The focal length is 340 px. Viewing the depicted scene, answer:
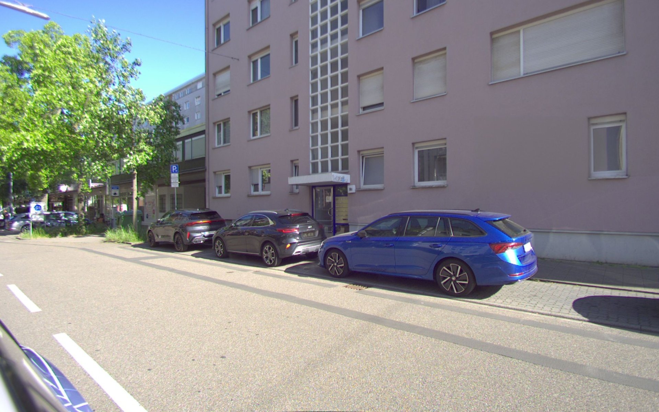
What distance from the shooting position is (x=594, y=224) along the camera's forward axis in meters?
8.10

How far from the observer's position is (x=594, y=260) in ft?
26.7

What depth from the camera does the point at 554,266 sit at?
7.74 m

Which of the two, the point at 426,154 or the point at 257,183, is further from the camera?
the point at 257,183

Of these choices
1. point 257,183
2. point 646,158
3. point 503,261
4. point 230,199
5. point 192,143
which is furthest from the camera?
point 192,143

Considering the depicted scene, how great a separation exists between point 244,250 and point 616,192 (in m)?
9.45

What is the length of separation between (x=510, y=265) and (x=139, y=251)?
43.7 ft

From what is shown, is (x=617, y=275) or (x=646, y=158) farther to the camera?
(x=646, y=158)

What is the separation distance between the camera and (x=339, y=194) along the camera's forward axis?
16021mm

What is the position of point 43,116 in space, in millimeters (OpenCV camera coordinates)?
(-17965, -5486, 21933)

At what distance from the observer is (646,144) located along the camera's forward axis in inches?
296

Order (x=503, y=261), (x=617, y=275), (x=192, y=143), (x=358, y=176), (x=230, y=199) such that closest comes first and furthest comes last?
(x=503, y=261), (x=617, y=275), (x=358, y=176), (x=230, y=199), (x=192, y=143)

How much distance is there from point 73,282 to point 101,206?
3752cm

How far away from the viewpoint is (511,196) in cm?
926

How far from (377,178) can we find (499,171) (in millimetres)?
4146

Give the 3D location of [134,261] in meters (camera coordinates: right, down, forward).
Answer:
(-6.00, 1.73, 10.82)

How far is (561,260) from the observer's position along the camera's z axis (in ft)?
27.8

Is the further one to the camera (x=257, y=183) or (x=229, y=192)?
(x=229, y=192)

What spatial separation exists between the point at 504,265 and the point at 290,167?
10977 millimetres

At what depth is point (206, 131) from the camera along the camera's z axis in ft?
65.4

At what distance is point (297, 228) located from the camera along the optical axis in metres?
9.18

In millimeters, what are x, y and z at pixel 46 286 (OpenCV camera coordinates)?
(-5631, 1619, 6948)

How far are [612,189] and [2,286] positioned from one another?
1344cm
